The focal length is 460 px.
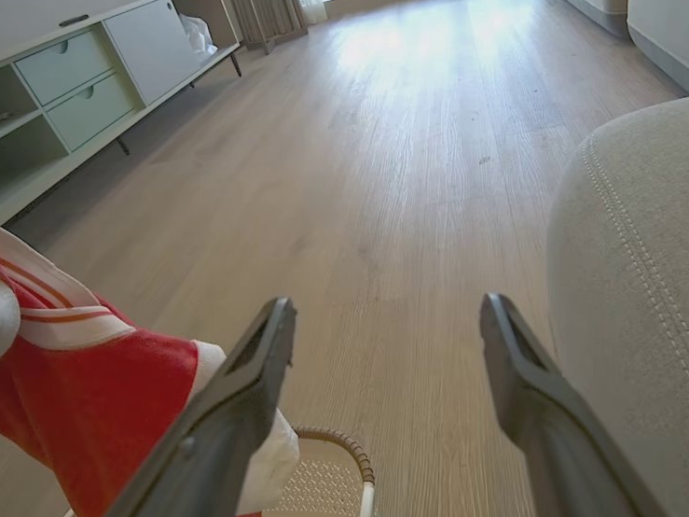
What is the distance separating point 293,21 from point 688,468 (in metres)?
3.30

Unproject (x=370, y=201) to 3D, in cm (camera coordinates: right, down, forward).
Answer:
(6.4, -13.6, 110.6)

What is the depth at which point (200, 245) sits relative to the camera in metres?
1.19

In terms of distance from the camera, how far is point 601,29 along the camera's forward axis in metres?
1.58

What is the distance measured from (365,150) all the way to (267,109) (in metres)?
0.77

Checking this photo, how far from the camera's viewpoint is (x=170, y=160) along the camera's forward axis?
1774mm

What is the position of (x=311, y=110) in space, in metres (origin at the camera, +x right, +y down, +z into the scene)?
(-0.123, -0.563, 1.763)

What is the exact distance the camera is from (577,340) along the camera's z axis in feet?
1.15

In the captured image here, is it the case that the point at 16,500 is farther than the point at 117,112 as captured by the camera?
No

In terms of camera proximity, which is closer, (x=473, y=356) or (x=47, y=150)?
(x=473, y=356)

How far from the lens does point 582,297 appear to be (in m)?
0.34

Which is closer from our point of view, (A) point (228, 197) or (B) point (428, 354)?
(B) point (428, 354)

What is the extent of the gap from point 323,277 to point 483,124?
2.220ft

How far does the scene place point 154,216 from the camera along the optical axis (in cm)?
141.4

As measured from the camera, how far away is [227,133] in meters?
1.84

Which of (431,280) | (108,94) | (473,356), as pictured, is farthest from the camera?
(108,94)

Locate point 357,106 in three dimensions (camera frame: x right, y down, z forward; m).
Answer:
(0.048, -0.546, 1.655)

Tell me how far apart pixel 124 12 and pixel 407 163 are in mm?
1264

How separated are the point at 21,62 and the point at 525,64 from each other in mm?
1559

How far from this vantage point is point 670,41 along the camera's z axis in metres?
1.02

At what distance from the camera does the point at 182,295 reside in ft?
3.40

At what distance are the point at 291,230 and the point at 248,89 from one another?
1448mm

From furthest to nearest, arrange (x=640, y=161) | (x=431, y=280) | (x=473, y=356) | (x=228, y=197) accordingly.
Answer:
(x=228, y=197), (x=431, y=280), (x=473, y=356), (x=640, y=161)
